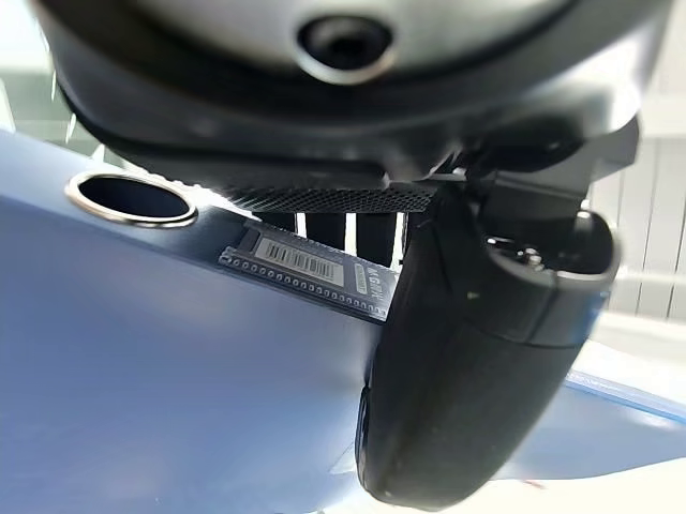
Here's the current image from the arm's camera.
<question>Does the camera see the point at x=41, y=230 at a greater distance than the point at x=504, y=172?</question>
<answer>Yes</answer>
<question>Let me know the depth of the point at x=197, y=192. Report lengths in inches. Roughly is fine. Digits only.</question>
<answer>4</answer>
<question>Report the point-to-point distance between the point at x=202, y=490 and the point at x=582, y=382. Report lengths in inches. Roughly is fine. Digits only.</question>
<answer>7</answer>
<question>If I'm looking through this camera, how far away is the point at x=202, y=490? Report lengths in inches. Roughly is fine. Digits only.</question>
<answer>6</answer>
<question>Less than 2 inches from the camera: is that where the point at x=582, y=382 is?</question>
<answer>No</answer>
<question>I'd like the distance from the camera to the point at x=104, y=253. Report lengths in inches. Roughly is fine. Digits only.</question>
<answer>3</answer>
